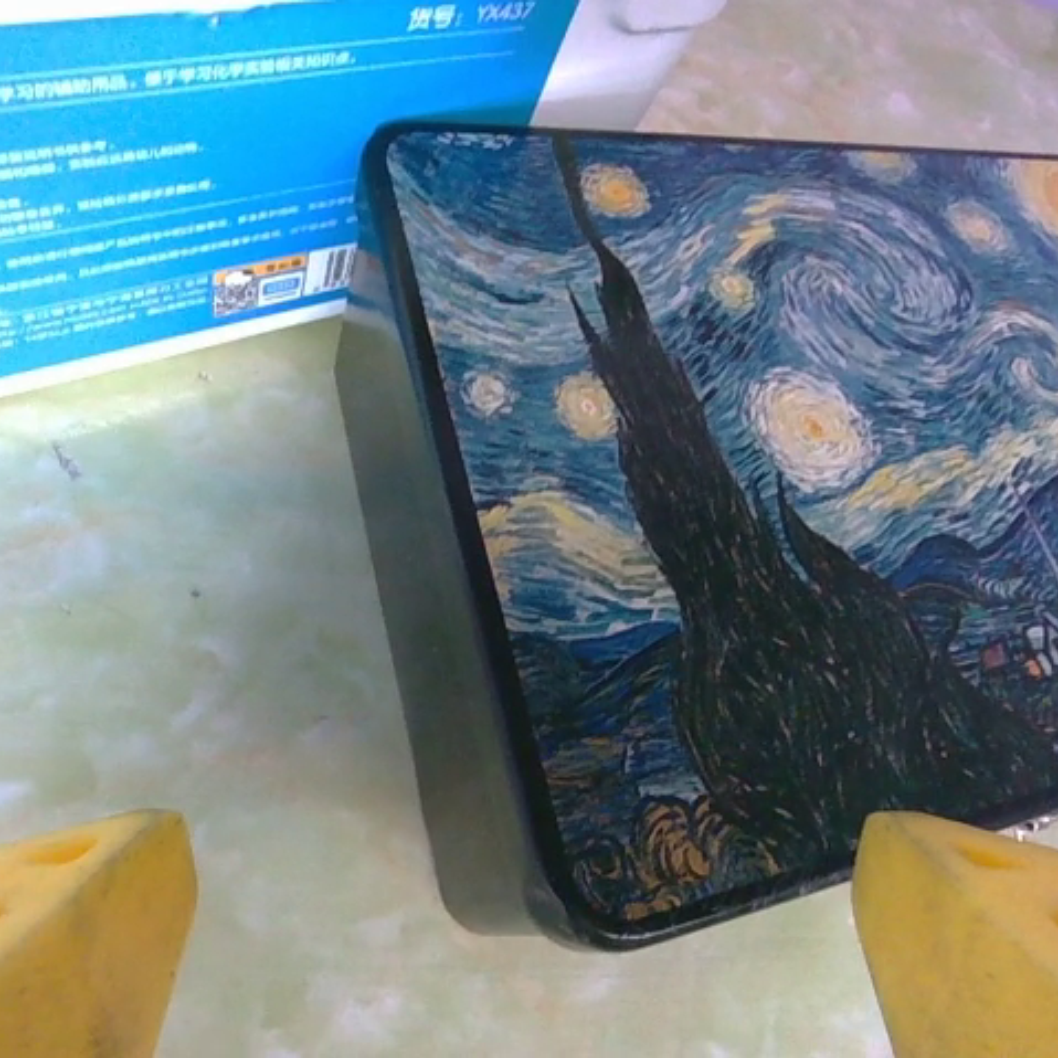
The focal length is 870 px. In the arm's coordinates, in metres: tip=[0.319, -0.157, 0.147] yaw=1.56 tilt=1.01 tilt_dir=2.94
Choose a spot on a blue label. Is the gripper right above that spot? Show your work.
Blue label: at (38, 197)
Where the gripper would land: (360, 891)
Error right in the image ≈ -0.086 m
Error up in the image ≈ 0.118 m
Image right, in the arm's axes = (cos(yaw), sin(yaw)) = (cos(1.56), sin(1.56)) = (0.011, 1.000)
Image up, in the arm's axes = (-sin(yaw), cos(yaw)) = (-1.000, 0.011)
Move = error right × image right + error up × image up = -0.086 × (0.011, 1.000) + 0.118 × (-1.000, 0.011) = (-0.119, -0.085) m
New position = tip + move = (0.319, -0.157) + (-0.119, -0.085) = (0.200, -0.242) m
Length of the move = √((-0.119)² + (-0.085)²) = 0.146 m
Lined up (within 0.02 m)? 0.146 ≥ 0.02, so no
